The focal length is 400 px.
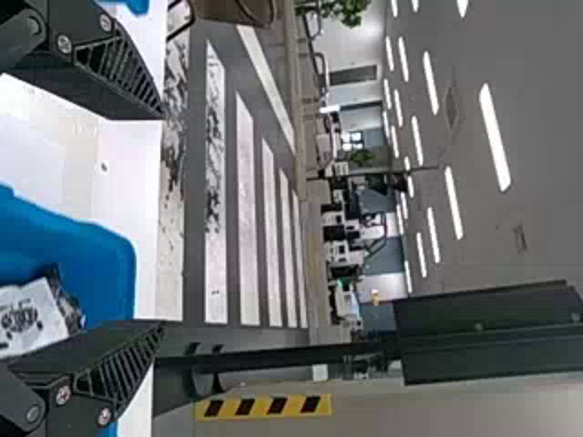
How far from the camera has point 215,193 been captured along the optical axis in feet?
10.059

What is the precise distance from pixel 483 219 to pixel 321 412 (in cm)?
400.1

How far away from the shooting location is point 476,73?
481.4cm

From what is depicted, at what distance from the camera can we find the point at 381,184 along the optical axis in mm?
7184

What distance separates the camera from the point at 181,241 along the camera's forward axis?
94.45 inches

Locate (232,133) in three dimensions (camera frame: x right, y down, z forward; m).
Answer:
(-0.543, -0.783, 3.666)

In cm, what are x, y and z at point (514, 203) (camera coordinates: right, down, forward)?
(240.2, -16.7, 415.5)

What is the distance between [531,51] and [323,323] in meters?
5.202

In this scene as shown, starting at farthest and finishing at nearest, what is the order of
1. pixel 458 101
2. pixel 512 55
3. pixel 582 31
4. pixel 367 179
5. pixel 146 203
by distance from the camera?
1. pixel 367 179
2. pixel 458 101
3. pixel 512 55
4. pixel 582 31
5. pixel 146 203

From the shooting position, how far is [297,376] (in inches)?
201.56

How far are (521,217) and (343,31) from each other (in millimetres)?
5289

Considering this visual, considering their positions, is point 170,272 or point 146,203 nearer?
point 146,203

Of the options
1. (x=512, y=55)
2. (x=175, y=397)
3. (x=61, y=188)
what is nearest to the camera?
(x=61, y=188)

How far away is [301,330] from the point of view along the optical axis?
5.962 metres

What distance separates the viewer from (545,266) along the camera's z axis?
3594 mm

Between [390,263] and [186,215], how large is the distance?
698.9 cm

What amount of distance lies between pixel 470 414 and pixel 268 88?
4760mm

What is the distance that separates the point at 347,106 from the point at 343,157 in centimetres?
108.3

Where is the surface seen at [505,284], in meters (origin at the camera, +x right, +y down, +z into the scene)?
(2.574, 0.800, 4.650)

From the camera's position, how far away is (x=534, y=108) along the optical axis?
345.9 cm

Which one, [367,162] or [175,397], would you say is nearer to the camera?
[175,397]

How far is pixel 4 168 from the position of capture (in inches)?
15.12

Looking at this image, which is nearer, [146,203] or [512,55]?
[146,203]
